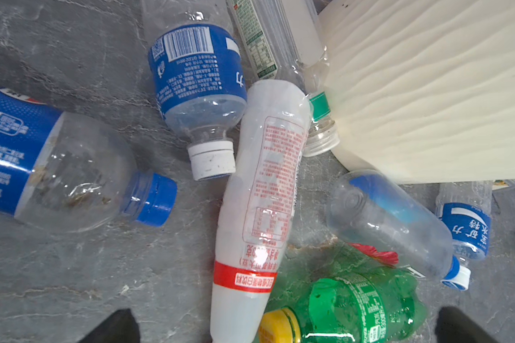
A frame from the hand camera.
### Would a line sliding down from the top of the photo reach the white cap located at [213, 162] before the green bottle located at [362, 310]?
Yes

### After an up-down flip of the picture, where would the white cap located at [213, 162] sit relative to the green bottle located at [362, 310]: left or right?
Left

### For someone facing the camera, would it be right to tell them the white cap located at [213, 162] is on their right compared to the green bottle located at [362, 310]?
Yes

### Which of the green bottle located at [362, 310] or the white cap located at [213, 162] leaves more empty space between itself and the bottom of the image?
The white cap

